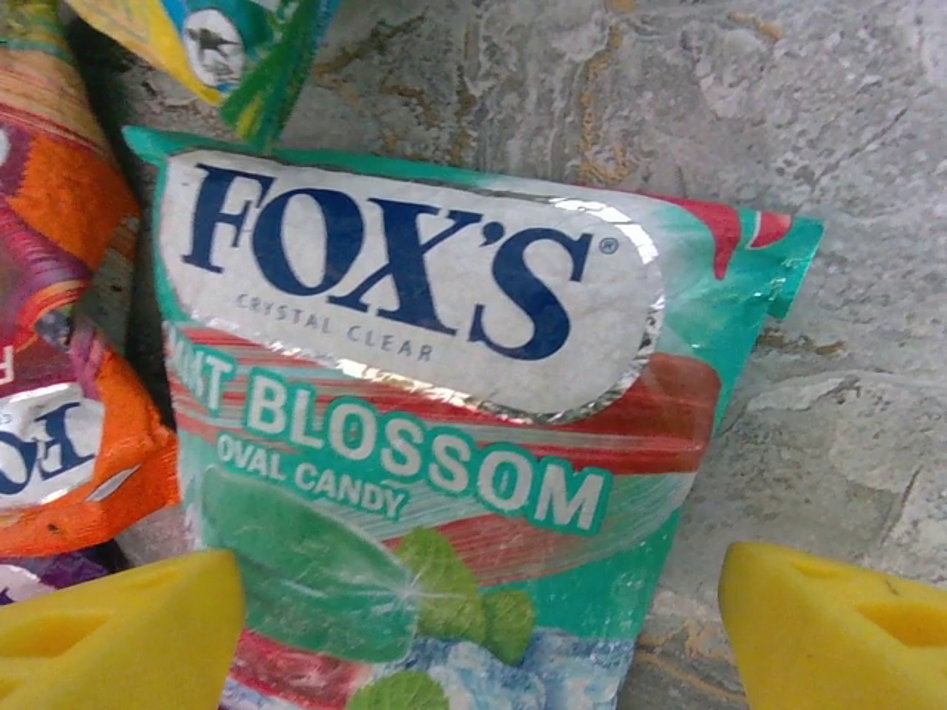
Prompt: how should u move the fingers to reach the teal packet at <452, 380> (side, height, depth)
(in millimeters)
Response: 5 millimeters to the left / 31 millimeters up / 8 millimeters forward

